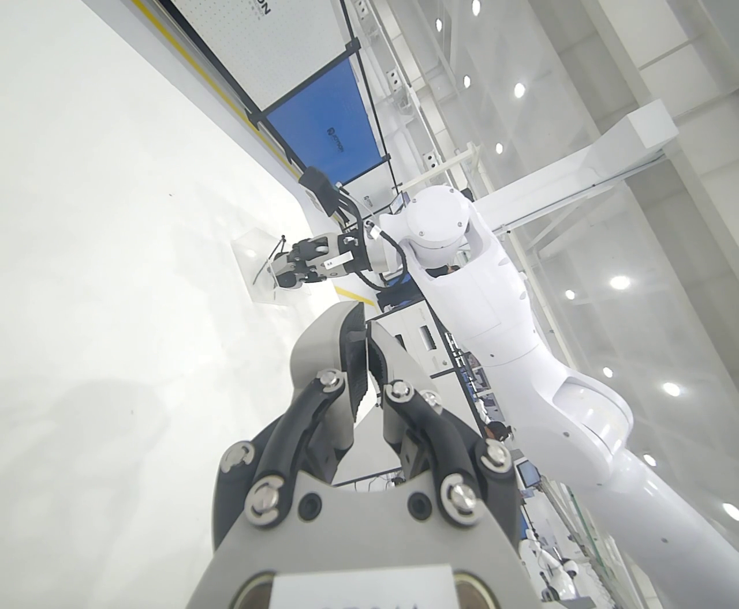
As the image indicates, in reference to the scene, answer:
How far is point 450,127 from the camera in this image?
4601 millimetres

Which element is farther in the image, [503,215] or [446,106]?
[446,106]

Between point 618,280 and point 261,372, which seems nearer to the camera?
point 261,372

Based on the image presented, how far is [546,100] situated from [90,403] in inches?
178.17

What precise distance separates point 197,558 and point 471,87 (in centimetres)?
581.4

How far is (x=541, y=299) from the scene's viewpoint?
4.412 m

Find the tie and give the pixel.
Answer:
(267, 265)

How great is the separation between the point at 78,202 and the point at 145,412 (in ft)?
0.550

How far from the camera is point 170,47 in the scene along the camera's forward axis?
1221mm

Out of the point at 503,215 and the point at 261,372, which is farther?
the point at 503,215

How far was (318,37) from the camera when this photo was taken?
160.1 cm

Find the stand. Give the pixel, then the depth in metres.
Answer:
(248, 247), 0.390 metres

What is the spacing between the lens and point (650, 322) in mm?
2916

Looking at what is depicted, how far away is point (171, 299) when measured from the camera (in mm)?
239

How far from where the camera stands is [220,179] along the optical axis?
1.259 ft

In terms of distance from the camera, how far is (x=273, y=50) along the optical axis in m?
1.588

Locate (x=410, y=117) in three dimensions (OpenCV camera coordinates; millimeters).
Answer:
(800, -3500, 4447)

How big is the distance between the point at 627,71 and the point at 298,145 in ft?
9.883

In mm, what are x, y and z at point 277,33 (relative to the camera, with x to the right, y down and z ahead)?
(-517, -1717, 1511)
